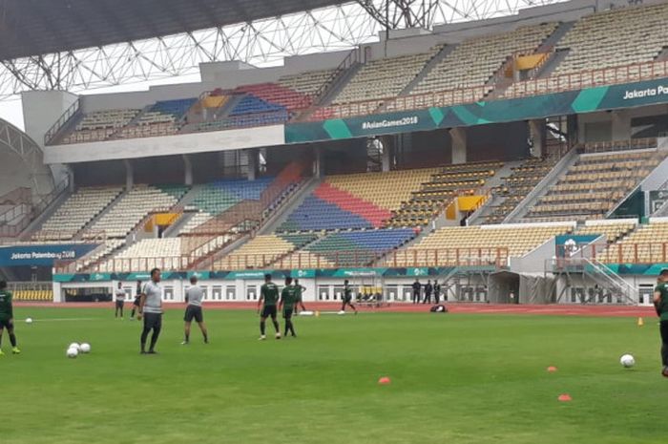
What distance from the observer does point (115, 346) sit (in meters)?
27.2

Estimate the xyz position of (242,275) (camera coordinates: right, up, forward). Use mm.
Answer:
(-5609, -3289, 64938)

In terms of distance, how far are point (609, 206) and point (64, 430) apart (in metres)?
49.2

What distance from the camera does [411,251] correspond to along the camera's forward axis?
199ft

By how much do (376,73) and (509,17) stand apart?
10532 mm

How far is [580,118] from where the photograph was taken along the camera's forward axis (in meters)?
67.5

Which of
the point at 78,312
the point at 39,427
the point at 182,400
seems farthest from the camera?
the point at 78,312

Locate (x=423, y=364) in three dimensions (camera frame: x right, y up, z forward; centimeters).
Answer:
(173, -276, 2045)

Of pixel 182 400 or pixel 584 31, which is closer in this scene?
pixel 182 400

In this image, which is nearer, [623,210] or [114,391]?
[114,391]

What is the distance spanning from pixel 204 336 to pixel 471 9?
5344 cm

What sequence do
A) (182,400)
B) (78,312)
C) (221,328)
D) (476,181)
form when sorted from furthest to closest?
(476,181), (78,312), (221,328), (182,400)

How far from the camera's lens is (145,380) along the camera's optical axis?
18312 mm

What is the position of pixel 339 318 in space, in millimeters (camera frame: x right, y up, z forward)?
(209, -3837, 42000)

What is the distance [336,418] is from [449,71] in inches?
2479

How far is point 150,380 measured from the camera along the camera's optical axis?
18.3 metres

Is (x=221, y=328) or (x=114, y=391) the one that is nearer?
(x=114, y=391)

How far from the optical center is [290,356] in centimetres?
2292

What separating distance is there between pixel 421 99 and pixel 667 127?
53.2 feet

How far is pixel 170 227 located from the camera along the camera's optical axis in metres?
77.9

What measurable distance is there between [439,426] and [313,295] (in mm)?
50067

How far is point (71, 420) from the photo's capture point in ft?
44.8

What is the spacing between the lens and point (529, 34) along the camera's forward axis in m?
74.0
